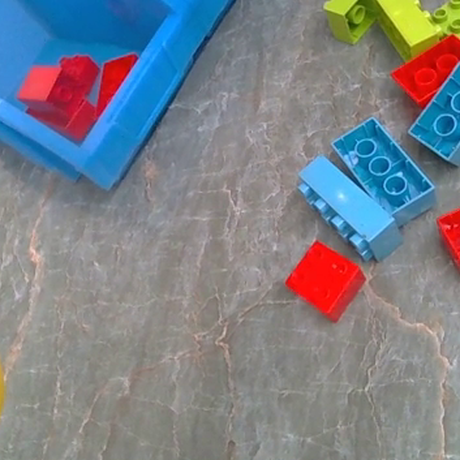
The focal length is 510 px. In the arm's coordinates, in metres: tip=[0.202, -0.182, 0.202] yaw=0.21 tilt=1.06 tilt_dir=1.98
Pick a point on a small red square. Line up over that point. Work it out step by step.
Small red square: pixel (325, 278)
Going straight down, the gripper lands at: (398, 453)
Error right in the picture ~ -0.024 m
Error up in the picture ~ 0.086 m
Picture right, in the arm's axes = (cos(yaw), sin(yaw)) = (cos(0.21), sin(0.21)) = (0.978, 0.208)
Picture up, in the arm's axes = (-sin(yaw), cos(yaw)) = (-0.208, 0.978)
Move = error right * picture right + error up * picture up = -0.024 * (0.978, 0.208) + 0.086 * (-0.208, 0.978) = (-0.041, 0.079) m
Target = tip + move = (0.202, -0.182) + (-0.041, 0.079) = (0.161, -0.103) m
Length of the move = sqrt((-0.041)**2 + 0.079**2) = 0.089 m
Lined up before the move (within 0.02 m)? 0.089 >= 0.02, so no
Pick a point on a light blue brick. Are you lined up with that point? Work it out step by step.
Light blue brick: pixel (345, 206)
Going straight down, the gripper lands at: (398, 453)
Error right in the picture ~ -0.006 m
Error up in the picture ~ 0.120 m
Picture right, in the arm's axes = (cos(yaw), sin(yaw)) = (cos(0.21), sin(0.21)) = (0.978, 0.208)
Picture up, in the arm's axes = (-sin(yaw), cos(yaw)) = (-0.208, 0.978)
Move = error right * picture right + error up * picture up = -0.006 * (0.978, 0.208) + 0.120 * (-0.208, 0.978) = (-0.031, 0.116) m
Target = tip + move = (0.202, -0.182) + (-0.031, 0.116) = (0.171, -0.066) m
Length of the move = sqrt((-0.031)**2 + 0.116**2) = 0.120 m
Lined up (within 0.02 m)? 0.120 >= 0.02, so no
